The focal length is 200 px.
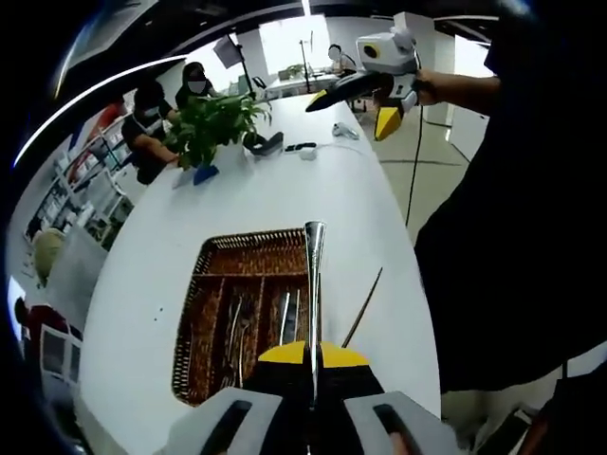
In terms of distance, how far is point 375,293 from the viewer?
34.6cm

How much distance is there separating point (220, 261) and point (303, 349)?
39.4 cm

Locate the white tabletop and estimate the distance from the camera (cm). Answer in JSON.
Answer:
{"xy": [275, 194], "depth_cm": 54.6}

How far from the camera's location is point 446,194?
1.498 m

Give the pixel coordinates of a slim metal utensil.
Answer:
[313, 295]

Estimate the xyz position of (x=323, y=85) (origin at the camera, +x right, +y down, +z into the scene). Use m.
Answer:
(0.132, -2.395, 2.273)

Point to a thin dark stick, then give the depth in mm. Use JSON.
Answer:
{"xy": [363, 307], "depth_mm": 332}

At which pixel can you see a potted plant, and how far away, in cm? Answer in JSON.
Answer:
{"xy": [216, 122], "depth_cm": 47.4}

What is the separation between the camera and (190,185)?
0.691m

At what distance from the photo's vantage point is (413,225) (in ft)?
4.495

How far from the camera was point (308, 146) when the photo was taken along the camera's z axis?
67.2 centimetres

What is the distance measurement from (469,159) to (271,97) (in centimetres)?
300.8

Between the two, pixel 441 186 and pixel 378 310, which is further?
pixel 441 186

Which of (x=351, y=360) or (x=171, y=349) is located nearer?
(x=351, y=360)

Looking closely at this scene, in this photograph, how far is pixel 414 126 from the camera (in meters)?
2.360

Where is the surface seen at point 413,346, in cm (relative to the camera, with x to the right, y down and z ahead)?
(16.4, 16.7, 27.7)

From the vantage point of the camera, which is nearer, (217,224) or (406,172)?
(217,224)

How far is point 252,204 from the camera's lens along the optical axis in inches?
21.22

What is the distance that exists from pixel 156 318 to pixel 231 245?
0.287 m

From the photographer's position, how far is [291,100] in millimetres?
1302

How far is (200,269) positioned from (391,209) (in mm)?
463

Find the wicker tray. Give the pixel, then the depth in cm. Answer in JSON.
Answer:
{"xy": [211, 304], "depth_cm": 36.6}
